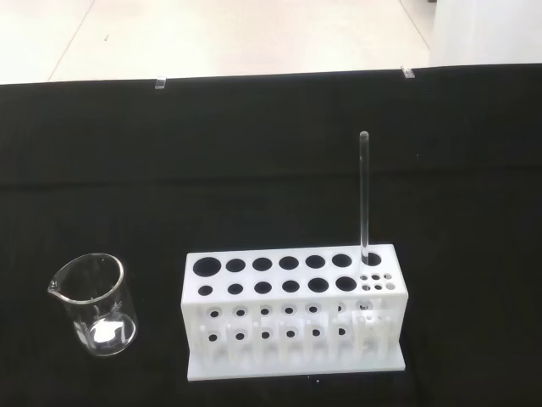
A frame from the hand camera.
Point (93, 20) lies at roughly 113.0 inches from the camera.
The z-distance from the camera to the rack at (293, 314) is 21.3 inches.
Of point (286, 42) and the rod at (365, 197), the one in front from the camera's view is the rod at (365, 197).
